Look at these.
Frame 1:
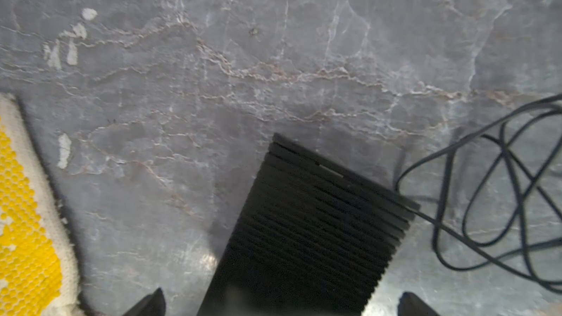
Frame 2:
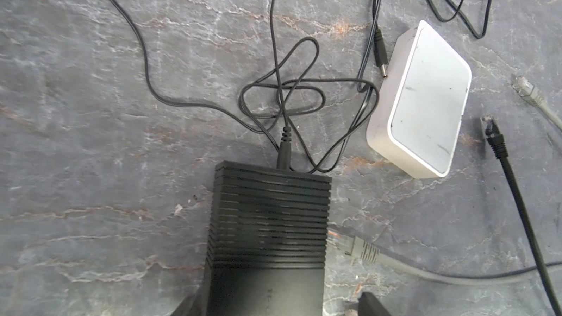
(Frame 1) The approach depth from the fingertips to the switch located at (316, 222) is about 19 mm.
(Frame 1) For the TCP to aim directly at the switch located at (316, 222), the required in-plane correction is 19 mm right and 26 mm up.
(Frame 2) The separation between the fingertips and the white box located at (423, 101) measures 178 mm.
